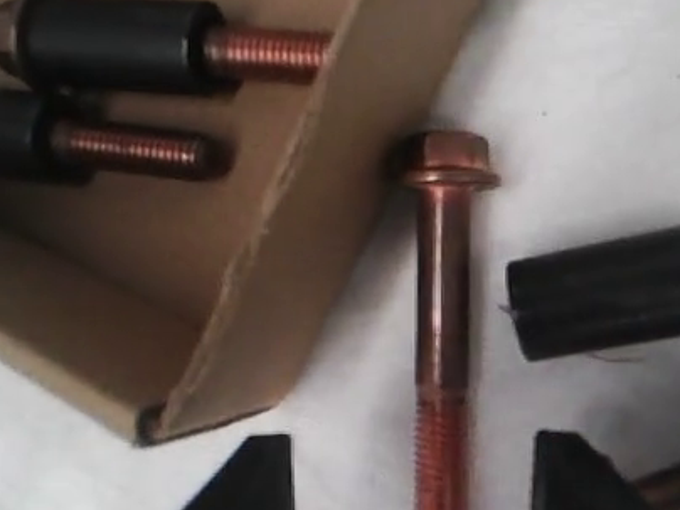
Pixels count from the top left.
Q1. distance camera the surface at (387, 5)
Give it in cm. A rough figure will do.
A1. 12

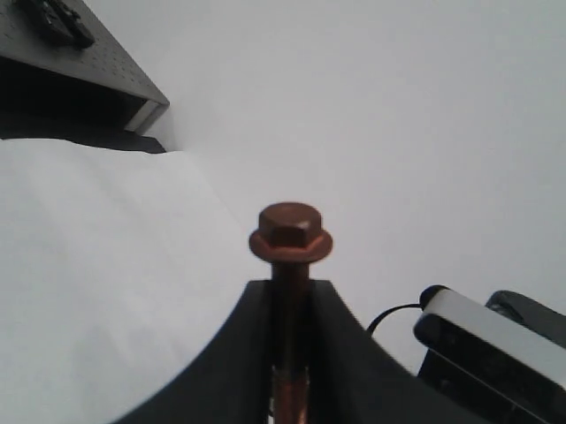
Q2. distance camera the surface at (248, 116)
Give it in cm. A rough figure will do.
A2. 76

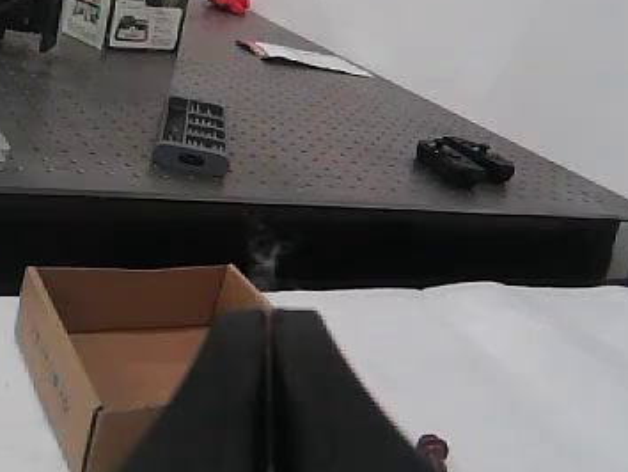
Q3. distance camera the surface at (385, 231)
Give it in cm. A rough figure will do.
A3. 83

